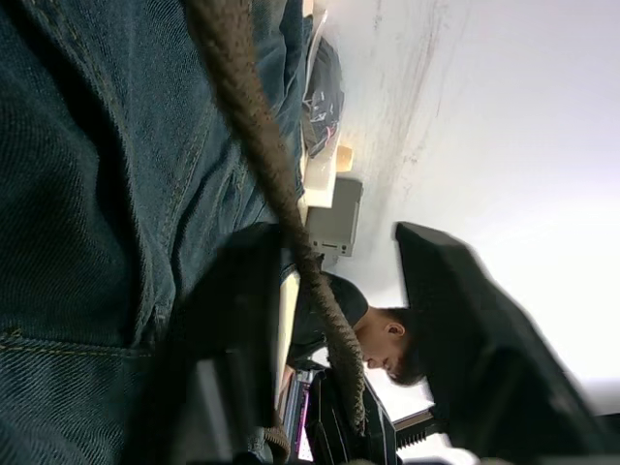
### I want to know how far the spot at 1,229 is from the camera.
0.094 m

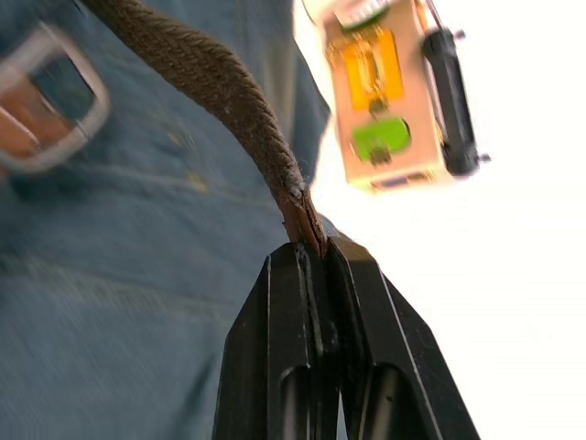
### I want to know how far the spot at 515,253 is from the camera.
0.545 m

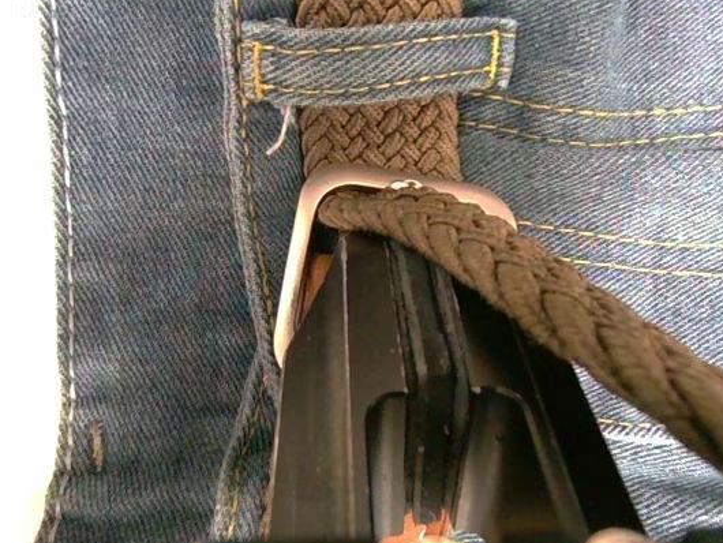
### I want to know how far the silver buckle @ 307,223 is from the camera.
0.088 m

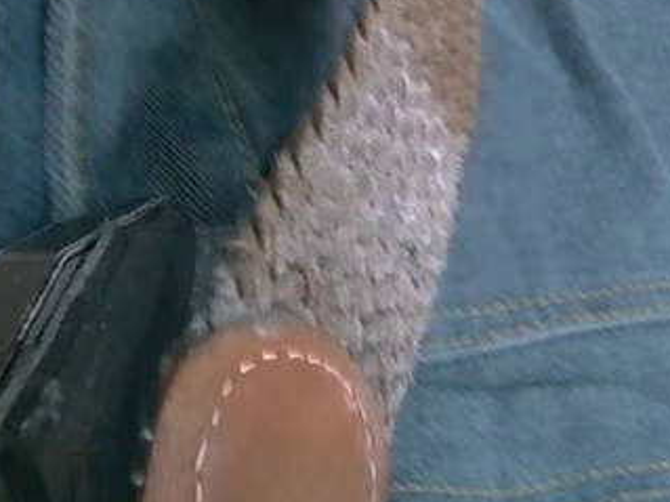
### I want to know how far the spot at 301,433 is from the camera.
0.069 m

